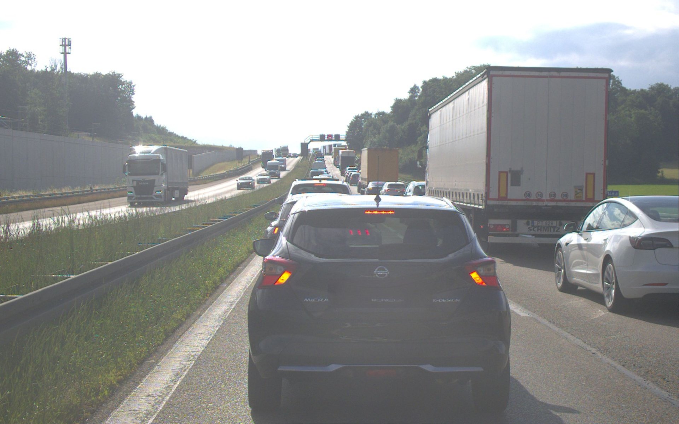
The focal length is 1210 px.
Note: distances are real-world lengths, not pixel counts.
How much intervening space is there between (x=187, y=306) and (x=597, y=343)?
4869 mm

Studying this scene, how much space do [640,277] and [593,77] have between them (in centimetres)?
1149

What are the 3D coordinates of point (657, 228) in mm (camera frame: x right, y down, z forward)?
(3789, 247, 14347)

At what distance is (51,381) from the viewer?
7.79 meters

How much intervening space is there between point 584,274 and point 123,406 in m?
9.86

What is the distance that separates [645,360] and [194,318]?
5436mm

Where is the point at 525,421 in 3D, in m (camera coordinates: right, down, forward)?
(1.21, 1.37, 7.82)

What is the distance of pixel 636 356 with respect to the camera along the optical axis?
438 inches

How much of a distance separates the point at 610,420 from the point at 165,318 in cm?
621

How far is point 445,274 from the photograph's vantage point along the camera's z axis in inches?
294

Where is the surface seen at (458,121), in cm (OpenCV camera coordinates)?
(328, -233, 3281)

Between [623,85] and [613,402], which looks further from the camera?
[623,85]

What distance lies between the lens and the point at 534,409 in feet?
25.6

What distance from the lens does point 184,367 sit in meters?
10.2

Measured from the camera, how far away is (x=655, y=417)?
8.15m

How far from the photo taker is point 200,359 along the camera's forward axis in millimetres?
10674

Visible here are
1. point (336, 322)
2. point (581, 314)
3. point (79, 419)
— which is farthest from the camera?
point (581, 314)

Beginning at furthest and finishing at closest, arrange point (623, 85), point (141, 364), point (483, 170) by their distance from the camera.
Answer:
point (483, 170) → point (623, 85) → point (141, 364)

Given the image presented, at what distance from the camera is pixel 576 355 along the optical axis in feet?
36.6

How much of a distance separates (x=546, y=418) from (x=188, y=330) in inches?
221

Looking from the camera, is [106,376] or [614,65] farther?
[614,65]

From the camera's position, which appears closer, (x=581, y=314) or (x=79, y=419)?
(x=79, y=419)

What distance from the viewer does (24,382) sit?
7230 millimetres
